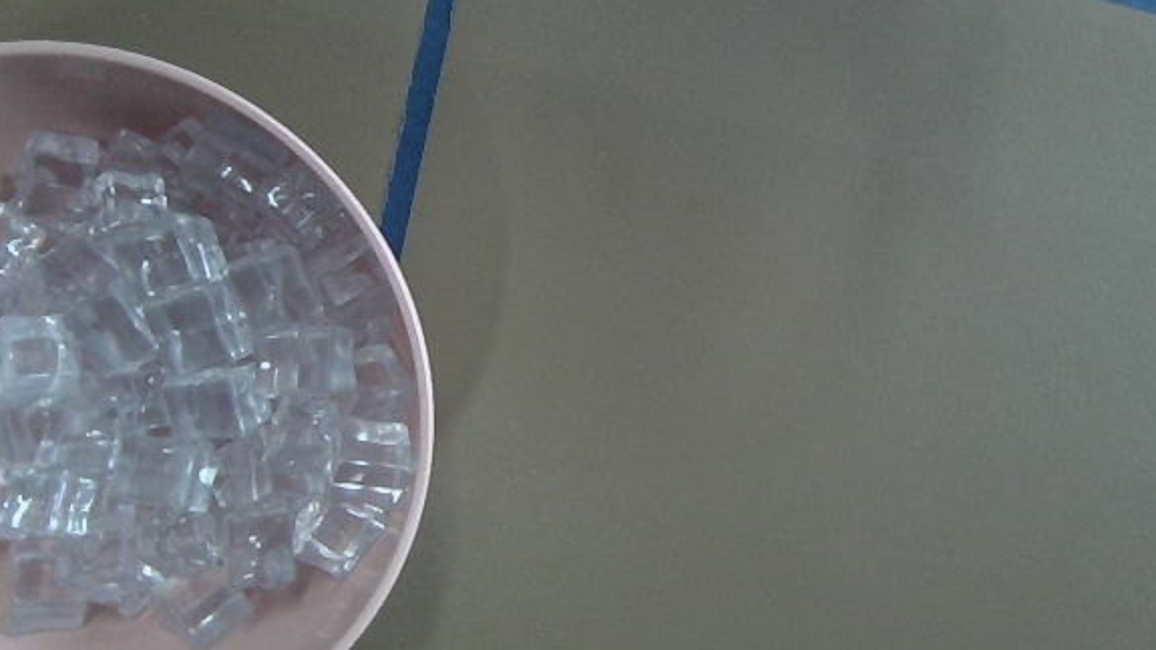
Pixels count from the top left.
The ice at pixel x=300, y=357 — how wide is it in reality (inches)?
~0.8 in

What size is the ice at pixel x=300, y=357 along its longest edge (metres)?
~0.031 m

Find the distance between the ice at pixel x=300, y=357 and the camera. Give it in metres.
~0.293 m

